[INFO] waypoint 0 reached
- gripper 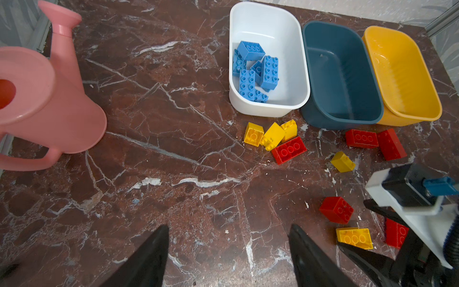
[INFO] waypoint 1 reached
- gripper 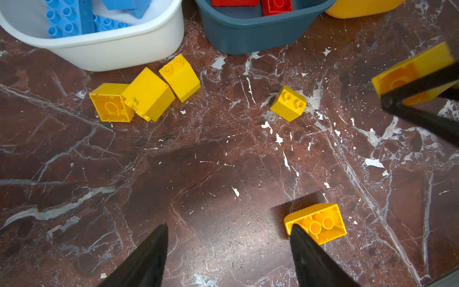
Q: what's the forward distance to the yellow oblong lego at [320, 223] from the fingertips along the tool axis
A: 5.9cm
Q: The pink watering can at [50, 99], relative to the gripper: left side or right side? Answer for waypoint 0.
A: left
